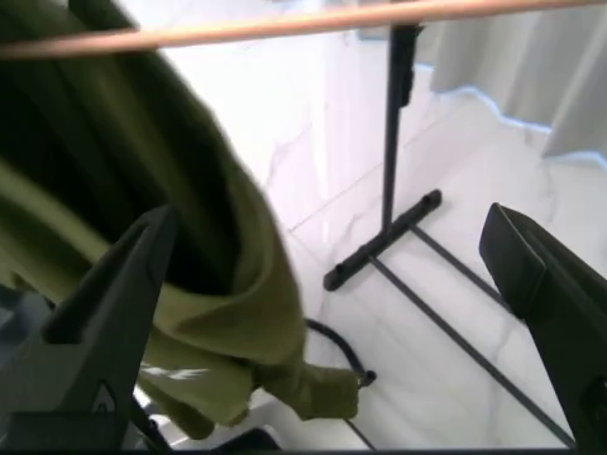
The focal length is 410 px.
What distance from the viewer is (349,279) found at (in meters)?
1.036

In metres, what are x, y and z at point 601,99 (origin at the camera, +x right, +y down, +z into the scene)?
(0.731, -0.315, 0.991)

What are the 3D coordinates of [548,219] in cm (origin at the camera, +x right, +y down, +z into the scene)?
(64.0, -2.2, 106.2)

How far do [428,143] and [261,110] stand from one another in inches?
22.53

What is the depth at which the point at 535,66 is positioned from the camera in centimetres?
109.1

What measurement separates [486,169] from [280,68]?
82.4 centimetres

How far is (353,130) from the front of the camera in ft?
4.294

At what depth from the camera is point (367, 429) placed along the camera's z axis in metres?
0.854

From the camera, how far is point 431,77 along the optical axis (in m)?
1.332

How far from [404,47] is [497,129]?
77.8 centimetres

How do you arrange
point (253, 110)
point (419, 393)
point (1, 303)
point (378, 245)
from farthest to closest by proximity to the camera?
point (253, 110) → point (378, 245) → point (419, 393) → point (1, 303)

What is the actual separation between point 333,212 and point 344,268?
7.70 inches

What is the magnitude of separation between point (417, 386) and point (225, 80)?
1228 millimetres

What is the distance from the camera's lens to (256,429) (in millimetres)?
644

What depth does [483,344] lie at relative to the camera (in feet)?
2.994

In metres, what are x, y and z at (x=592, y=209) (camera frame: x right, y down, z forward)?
(0.756, -0.048, 1.059)

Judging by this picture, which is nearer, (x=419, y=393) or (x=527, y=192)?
(x=419, y=393)

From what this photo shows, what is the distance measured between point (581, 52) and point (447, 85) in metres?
0.401

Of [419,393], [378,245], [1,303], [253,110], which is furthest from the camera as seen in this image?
[253,110]

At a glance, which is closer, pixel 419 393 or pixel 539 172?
pixel 419 393

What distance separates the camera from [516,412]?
0.834 meters

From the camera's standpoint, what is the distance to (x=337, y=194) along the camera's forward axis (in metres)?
1.186
